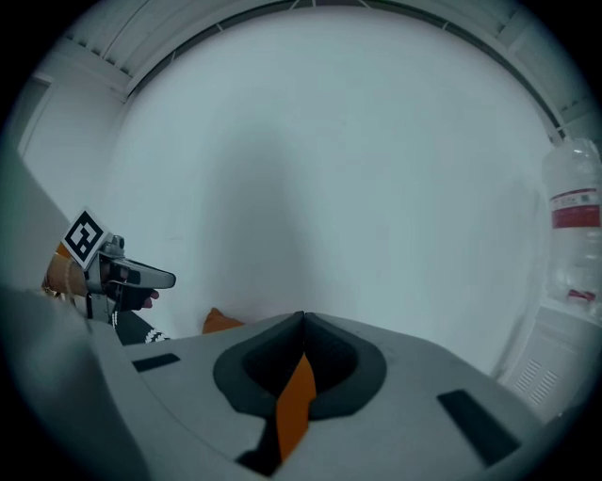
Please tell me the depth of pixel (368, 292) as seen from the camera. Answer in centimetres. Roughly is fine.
29 cm

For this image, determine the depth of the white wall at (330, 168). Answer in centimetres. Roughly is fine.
30 cm

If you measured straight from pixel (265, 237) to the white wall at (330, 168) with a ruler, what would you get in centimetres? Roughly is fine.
22 cm

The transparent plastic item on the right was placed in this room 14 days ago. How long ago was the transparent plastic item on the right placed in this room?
It was placed in this room 14 days ago.

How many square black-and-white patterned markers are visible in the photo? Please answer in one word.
One

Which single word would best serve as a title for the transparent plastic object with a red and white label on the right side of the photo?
Bottle

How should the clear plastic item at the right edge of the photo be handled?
It should be gripped gently around its body so that the thin plastic is not crushed.

